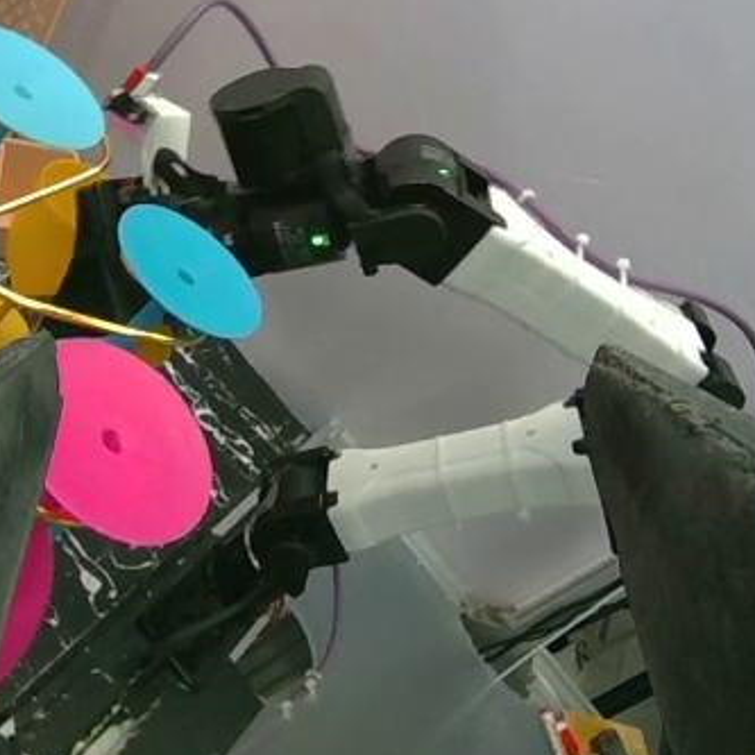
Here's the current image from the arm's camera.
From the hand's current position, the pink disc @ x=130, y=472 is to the left.
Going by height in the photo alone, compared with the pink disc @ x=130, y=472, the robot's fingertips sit higher.
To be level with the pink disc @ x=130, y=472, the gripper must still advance 4.5 centimeters.
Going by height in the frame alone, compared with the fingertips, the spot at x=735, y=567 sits lower.
